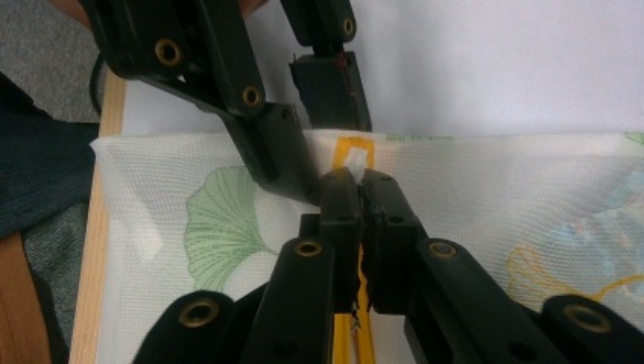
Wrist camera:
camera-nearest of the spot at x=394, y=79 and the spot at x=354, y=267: The spot at x=354, y=267.
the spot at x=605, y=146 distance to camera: 0.15 m.
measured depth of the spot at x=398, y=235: 0.07 m.
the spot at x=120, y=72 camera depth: 0.08 m.
